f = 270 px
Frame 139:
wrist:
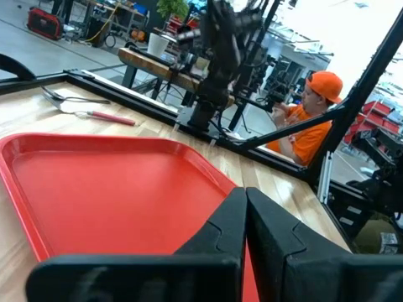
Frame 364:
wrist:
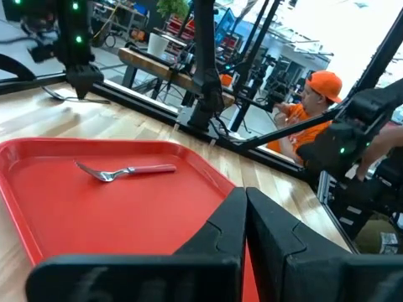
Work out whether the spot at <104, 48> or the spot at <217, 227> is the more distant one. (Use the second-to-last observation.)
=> The spot at <104, 48>
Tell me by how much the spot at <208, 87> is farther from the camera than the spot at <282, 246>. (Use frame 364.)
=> 644 millimeters
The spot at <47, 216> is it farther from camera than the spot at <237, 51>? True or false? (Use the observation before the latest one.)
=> False
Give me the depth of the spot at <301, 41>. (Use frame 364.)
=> 4134 millimeters
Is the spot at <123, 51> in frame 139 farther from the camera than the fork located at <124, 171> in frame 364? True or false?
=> True
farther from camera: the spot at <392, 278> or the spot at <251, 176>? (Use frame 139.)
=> The spot at <251, 176>
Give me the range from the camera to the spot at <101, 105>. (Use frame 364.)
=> 692 millimeters
